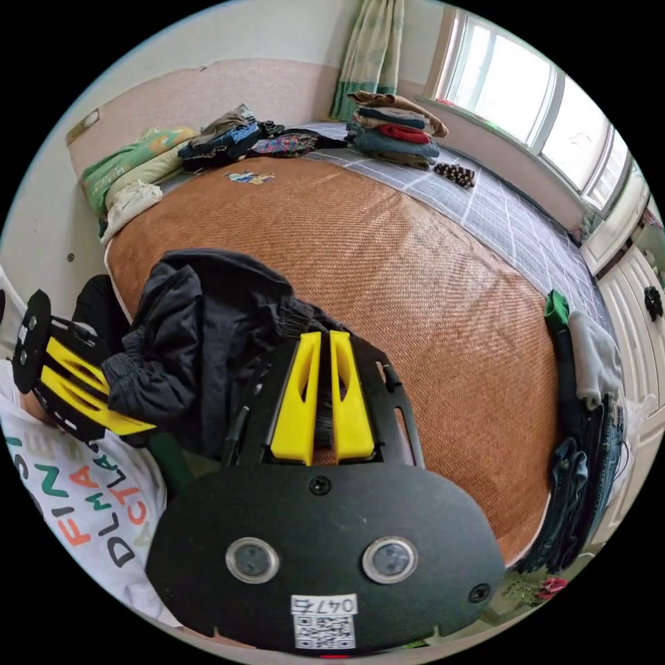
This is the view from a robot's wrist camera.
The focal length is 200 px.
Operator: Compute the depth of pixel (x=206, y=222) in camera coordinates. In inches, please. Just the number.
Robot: 16.6
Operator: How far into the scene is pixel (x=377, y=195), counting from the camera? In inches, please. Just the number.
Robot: 22.0
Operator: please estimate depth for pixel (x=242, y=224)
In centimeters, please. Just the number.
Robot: 42.5
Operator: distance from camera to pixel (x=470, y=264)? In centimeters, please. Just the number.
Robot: 48.1
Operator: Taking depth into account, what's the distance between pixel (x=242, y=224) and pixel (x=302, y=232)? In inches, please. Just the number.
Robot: 6.5
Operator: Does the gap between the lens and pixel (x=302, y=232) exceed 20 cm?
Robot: yes
